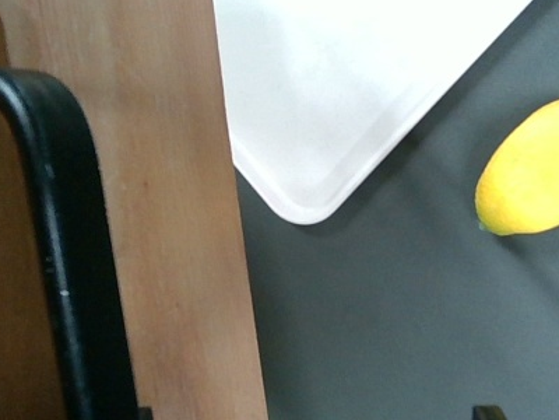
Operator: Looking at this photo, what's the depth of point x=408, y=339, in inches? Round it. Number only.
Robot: 14
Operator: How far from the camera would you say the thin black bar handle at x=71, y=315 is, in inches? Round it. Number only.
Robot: 4
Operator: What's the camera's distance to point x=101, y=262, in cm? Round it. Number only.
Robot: 11
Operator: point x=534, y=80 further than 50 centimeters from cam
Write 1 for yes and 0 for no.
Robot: 0
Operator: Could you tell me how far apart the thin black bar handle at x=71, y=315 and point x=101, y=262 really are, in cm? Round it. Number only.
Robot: 1
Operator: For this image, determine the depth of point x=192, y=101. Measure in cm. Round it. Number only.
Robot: 20
